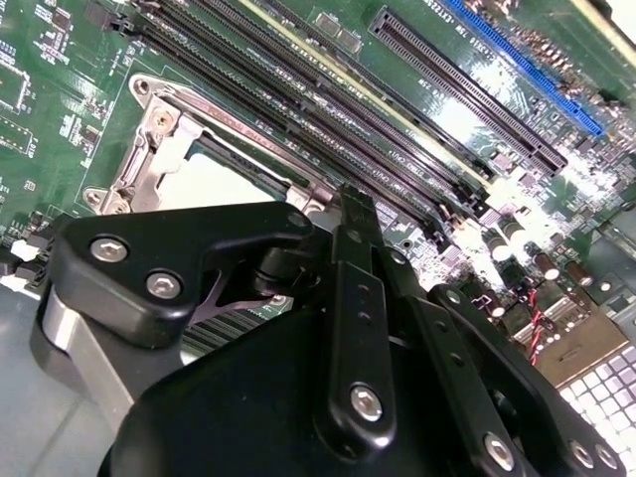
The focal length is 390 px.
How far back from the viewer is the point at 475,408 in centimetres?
7.2

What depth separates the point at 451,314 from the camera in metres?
0.112

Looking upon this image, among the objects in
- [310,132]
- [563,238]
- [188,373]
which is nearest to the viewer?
[188,373]

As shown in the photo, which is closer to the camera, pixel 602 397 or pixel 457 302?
pixel 457 302

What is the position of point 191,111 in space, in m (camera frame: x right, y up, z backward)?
(-0.047, 0.047, -0.148)

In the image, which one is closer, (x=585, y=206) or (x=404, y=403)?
(x=404, y=403)

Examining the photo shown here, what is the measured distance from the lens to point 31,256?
0.166m

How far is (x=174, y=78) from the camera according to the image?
14.4cm

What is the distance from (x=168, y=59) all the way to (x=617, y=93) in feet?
0.450

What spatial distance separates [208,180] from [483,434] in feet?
0.420

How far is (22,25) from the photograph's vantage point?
0.450ft

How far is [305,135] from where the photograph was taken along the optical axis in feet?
0.496

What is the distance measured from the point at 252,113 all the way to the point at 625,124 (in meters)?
0.119

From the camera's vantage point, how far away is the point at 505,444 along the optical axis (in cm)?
6.7

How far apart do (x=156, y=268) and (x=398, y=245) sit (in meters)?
0.124

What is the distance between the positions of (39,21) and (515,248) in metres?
0.209

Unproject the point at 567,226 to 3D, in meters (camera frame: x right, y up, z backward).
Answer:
(0.111, 0.005, -0.172)

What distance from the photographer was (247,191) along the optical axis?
6.22 inches

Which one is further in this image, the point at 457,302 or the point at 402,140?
the point at 402,140

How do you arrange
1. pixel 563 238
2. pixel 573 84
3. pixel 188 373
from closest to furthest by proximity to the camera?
1. pixel 188 373
2. pixel 573 84
3. pixel 563 238

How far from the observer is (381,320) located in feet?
0.281

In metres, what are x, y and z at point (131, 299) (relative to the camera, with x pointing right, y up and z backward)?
(-0.032, -0.011, -0.068)

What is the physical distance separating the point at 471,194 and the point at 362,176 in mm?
43
